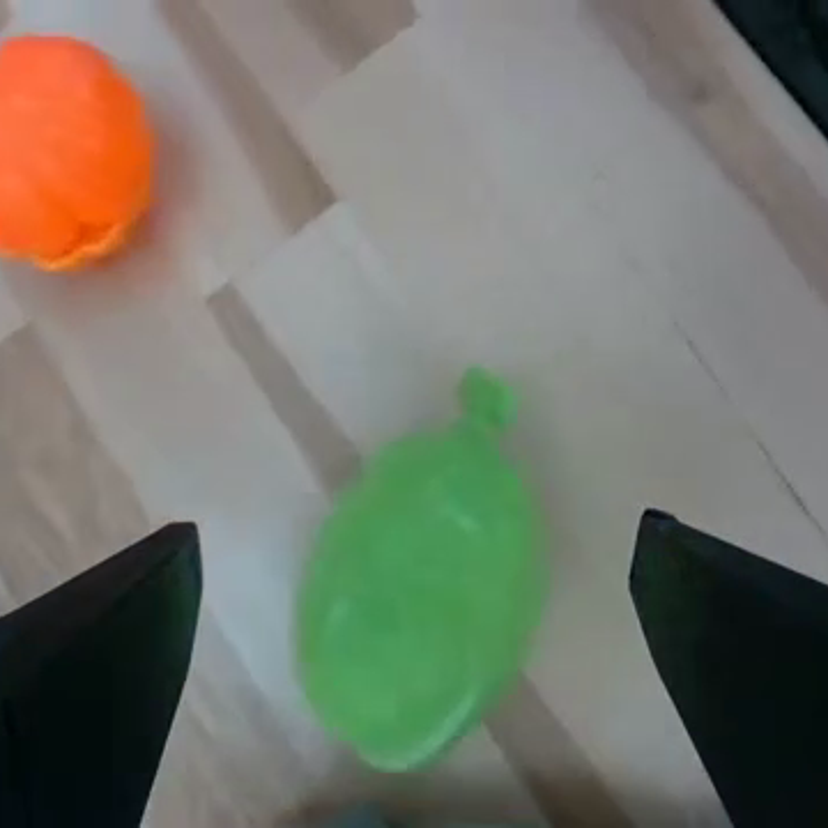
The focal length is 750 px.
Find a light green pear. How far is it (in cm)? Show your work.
Pixel: (419, 585)
Opposite edges: (320, 720), (521, 471)
Span in the image = sqrt((521 - 320)^2 + (720 - 471)^2) = 320 px
Actual span: about 6.4 cm
Depth = focal length * actual span / span in the image = 750 * 6.4 / 320 = 15.0 cm
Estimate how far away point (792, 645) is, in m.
0.071
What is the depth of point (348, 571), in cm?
14.7
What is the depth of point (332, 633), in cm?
14.7
